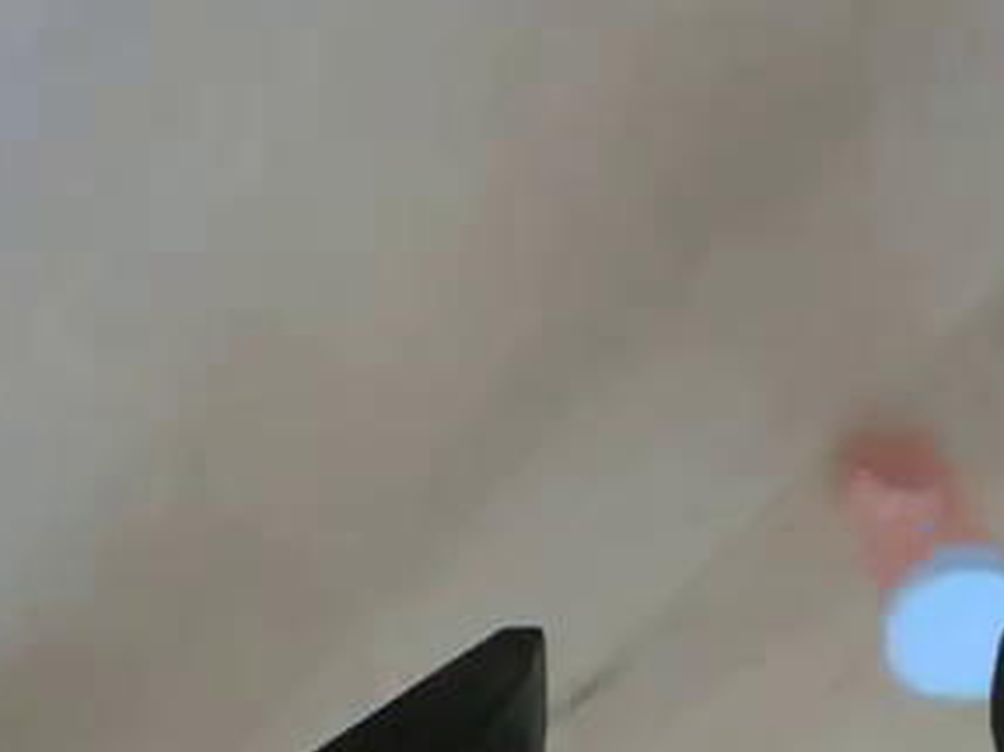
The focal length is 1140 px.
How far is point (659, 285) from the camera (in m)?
0.223
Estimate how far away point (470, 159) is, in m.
0.212
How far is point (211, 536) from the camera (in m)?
0.244
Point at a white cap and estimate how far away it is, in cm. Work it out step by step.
Pixel: (960, 599)
Endpoints: (911, 686), (1003, 554)
Size in the image = sqrt((1003 - 911)**2 + (686 - 554)**2) = 161 px
Physical size ~ 2.7 cm
Depth = focal length * physical size / size in the image = 1140 * 2.7 / 161 = 19.1 cm
